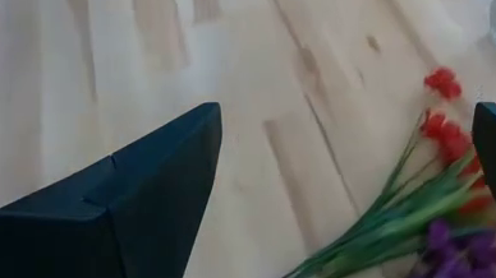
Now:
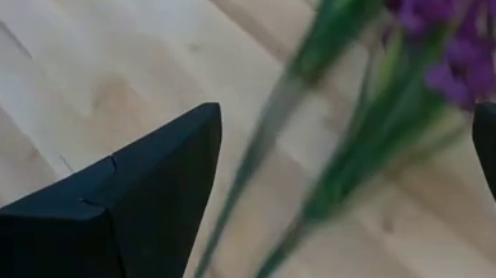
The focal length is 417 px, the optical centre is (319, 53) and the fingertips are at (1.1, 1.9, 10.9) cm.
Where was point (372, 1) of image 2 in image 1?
[411, 242]
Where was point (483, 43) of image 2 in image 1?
out of view
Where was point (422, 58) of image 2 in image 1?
out of view
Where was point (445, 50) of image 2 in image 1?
out of view
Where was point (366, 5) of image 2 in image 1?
[404, 243]
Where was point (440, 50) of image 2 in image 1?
out of view
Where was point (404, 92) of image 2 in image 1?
out of view
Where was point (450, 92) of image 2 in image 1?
out of view
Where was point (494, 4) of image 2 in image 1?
out of view
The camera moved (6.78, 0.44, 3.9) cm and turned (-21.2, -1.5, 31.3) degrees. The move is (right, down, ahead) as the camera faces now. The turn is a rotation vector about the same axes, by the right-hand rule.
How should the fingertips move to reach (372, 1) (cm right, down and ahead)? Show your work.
In image 1: (411, 242)
Lens distortion: small
Corrected for the turn = (411, 242) rotated by (21.2, 1.5, -31.3) degrees = (456, 12)
Parallax in x = 456 - 372 = 84 px
Pixels from centre = 456 - 319 = 137 px
Depth = (focal length × move right - pixels from centre × move ahead) / parallax = (417 × 6.78 - 137 × 3.9) / 84 = (2827.26 - 534.3) / 84 = 2292.96 / 84 = 27.3 cm
Right of the camera = (x - centre x) × depth / focal length = (372 - 319) × 27.3 / 417 = 3.5 cm
Down from the camera = (y - centre y) × depth / focal length = (1 - 53) × 27.3 / 417 = -3.4 cm
From the fingertips = (right, down, depth) - fingertips = (3.5, -3.4, 27.3) - (1.1, 1.9, 10.9) = (2.4, -5.3, 16.4) cm
Between the fingers? no
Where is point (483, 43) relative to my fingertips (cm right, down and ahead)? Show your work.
In image 1: out of view, so can't triangulate
Depth ≈ 24.7 cm
Right of the camera = (x - centre x) × depth / focal length = (483 - 319) × 24.7 / 417 = 9.7 cm
Down from the camera = (y - centre y) × depth / focal length = (43 - 53) × 24.7 / 417 = -0.6 cm
From the fingertips = (right, down, depth) - fingertips = (9.7, -0.6, 24.7) - (1.1, 1.9, 10.9) = (8.6, -2.5, 13.8) cm
Between the fingers? no
